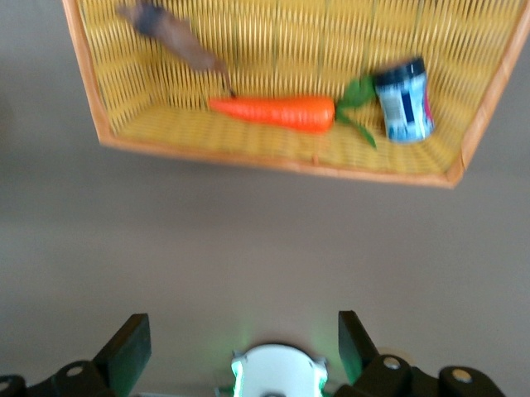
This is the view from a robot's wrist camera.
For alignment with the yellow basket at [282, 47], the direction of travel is right.
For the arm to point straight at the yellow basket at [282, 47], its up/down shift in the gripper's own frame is 8 inches up.
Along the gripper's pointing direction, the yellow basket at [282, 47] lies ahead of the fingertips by 8 inches.
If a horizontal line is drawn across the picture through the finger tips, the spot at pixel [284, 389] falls below it.
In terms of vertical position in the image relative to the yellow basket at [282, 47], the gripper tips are further down.
